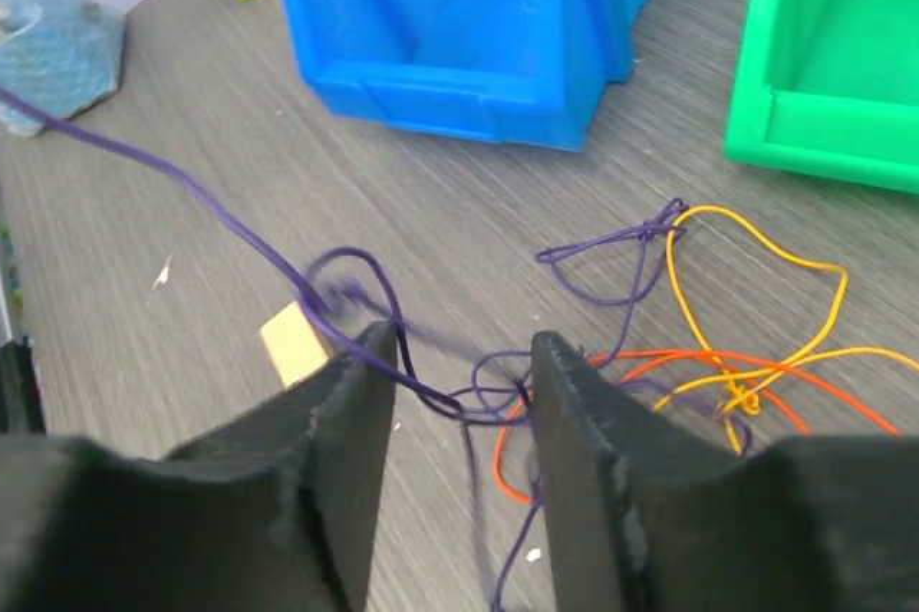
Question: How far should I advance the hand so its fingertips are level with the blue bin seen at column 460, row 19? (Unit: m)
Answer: 0.280m

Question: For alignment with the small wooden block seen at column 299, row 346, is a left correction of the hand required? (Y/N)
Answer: Y

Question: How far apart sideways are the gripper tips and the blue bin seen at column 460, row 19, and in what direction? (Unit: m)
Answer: Left: 0.007m

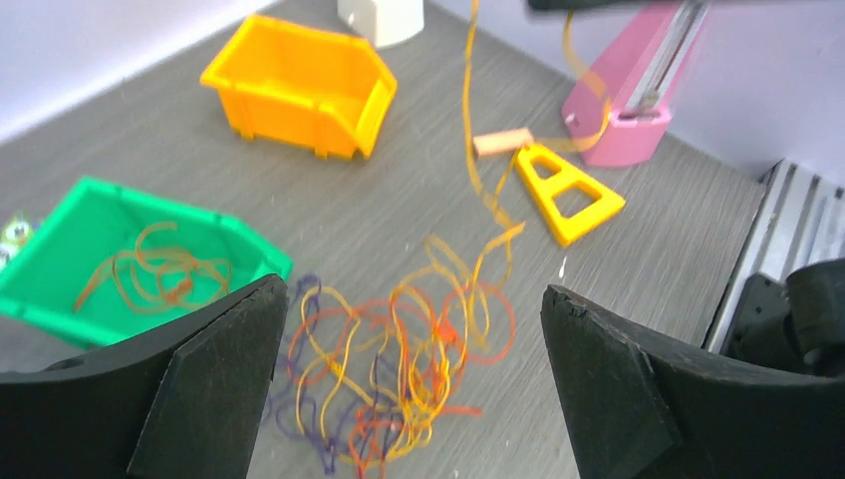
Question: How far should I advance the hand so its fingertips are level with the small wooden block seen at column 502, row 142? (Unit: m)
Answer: 0.341m

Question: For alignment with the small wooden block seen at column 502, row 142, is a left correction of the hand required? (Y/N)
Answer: N

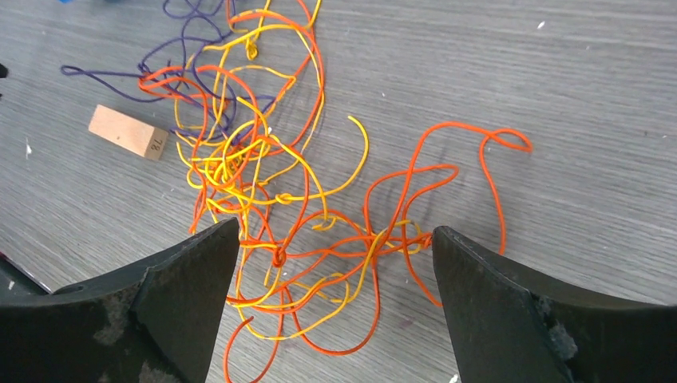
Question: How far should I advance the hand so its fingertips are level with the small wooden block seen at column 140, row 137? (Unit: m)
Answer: 0.117m

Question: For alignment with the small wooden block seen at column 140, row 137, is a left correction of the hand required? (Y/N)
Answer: Y

